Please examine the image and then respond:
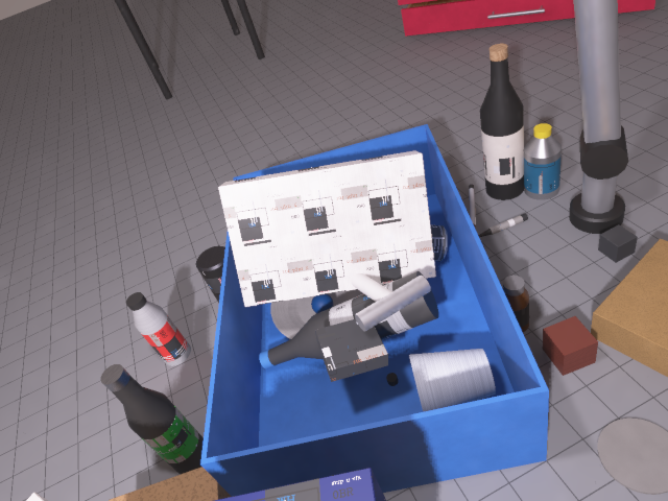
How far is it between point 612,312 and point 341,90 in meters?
1.103

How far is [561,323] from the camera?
744mm

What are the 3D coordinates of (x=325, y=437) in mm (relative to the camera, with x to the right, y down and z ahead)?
(-10, 211, 580)

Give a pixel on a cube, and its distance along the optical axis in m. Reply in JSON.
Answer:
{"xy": [569, 346], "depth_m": 0.715}

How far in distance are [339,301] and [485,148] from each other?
40.3cm

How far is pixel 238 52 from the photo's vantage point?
6.809 feet

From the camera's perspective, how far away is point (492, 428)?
0.596 meters

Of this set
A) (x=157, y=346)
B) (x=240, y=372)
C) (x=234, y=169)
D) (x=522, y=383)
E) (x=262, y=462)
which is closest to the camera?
(x=262, y=462)

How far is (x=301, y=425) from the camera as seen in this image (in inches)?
31.06

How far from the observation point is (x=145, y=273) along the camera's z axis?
1172 mm

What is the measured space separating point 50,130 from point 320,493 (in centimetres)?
201.6

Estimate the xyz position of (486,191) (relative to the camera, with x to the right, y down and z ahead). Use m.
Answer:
(0.316, -0.122, 1.064)

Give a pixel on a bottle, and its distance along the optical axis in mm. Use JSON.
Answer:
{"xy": [518, 300], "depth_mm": 761}

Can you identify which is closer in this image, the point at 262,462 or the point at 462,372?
the point at 262,462

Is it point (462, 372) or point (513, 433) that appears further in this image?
point (462, 372)

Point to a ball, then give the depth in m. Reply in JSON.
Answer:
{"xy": [321, 303], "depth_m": 0.907}

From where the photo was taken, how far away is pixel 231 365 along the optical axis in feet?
2.469

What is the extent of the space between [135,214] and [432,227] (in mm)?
837

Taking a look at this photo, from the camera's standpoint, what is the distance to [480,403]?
56.2 centimetres

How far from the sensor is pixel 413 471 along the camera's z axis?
653mm

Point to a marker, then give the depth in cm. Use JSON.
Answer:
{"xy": [505, 224], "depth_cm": 97.1}
